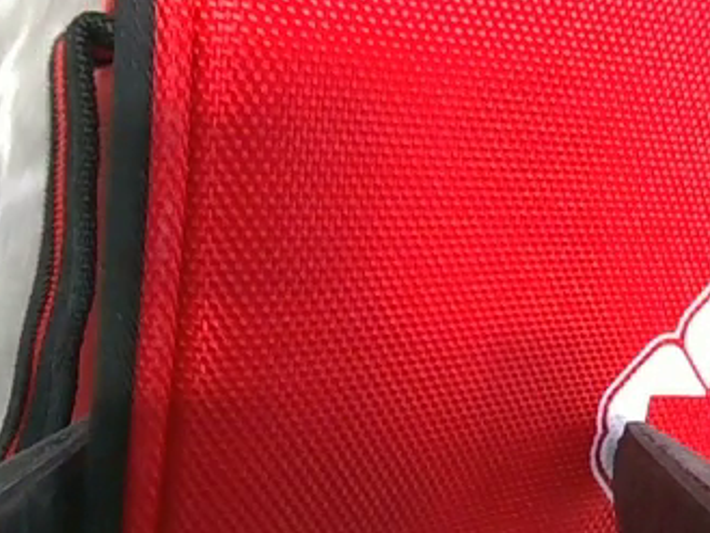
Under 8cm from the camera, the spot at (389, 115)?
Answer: No.
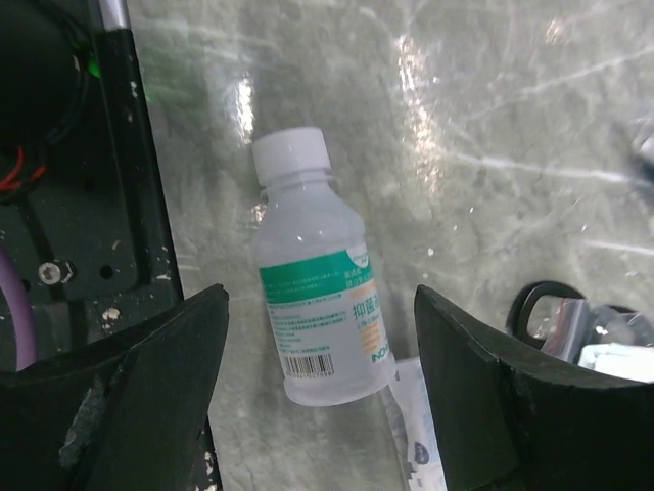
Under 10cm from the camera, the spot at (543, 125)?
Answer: No.
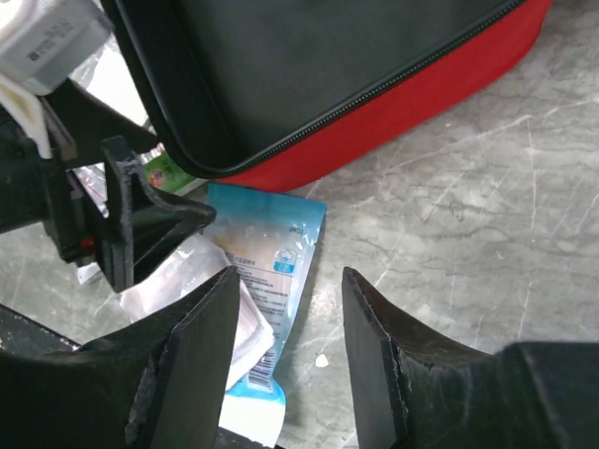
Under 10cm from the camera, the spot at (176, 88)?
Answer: No.
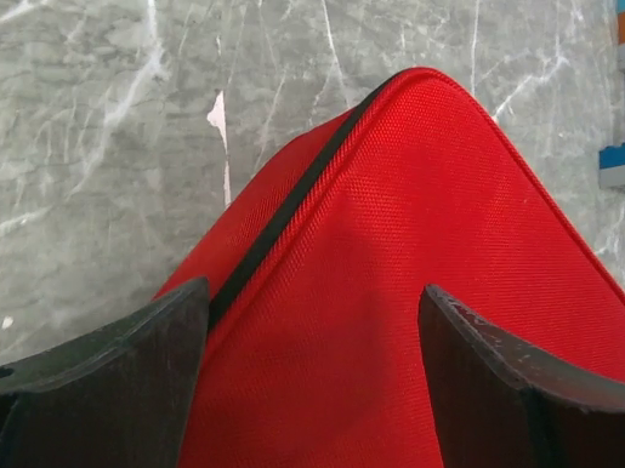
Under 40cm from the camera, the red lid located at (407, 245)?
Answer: Yes.
